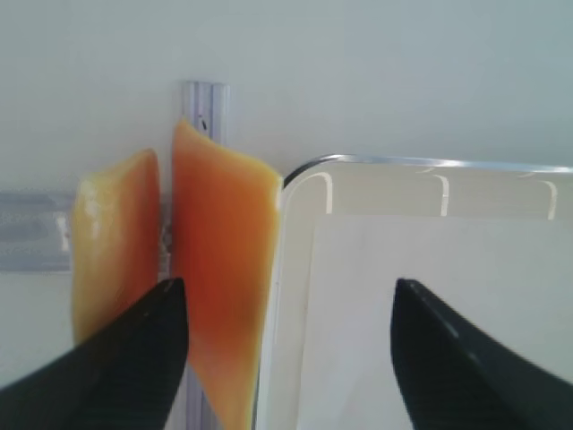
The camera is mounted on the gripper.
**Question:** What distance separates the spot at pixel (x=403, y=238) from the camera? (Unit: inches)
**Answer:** Close to 8 in.

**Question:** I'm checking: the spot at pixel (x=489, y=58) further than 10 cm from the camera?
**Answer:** yep

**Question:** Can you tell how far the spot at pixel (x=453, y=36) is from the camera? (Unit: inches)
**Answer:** Its depth is about 8 in.

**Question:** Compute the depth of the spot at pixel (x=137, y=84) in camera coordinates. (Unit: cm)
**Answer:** I'd estimate 18 cm.

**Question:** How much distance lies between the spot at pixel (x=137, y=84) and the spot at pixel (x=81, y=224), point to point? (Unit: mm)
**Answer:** That's roughly 102 mm.

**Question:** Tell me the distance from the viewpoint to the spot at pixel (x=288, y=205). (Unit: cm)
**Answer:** 20 cm.

